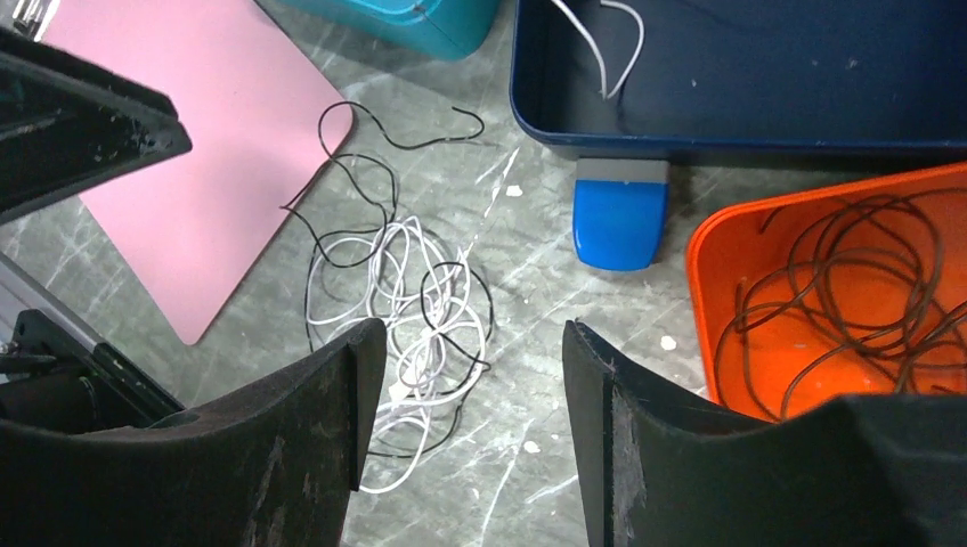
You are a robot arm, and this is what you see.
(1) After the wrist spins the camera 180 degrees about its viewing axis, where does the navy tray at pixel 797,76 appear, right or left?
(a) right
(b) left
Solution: (b)
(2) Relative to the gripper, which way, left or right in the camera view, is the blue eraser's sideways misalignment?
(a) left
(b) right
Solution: (b)
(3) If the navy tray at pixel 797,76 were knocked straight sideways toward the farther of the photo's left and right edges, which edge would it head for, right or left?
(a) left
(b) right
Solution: (a)
